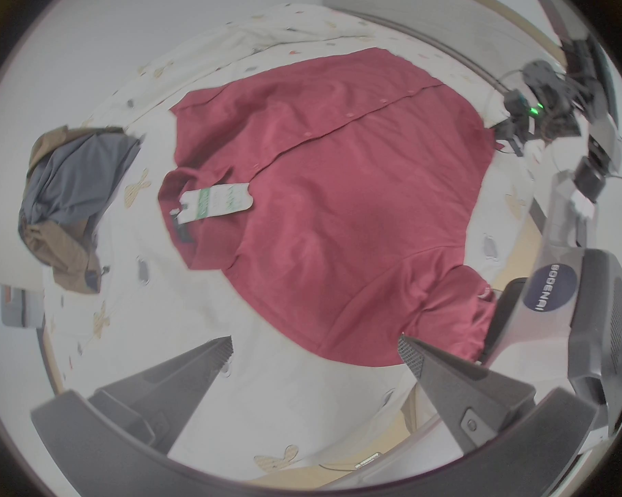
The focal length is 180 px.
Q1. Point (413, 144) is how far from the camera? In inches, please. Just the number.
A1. 9.4

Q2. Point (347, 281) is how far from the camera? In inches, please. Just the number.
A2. 7.6

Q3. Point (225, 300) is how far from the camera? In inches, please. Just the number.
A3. 7.8

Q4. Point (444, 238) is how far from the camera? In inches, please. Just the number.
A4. 7.7

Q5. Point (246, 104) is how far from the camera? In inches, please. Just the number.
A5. 9.3

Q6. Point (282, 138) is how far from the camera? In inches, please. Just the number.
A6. 9.6

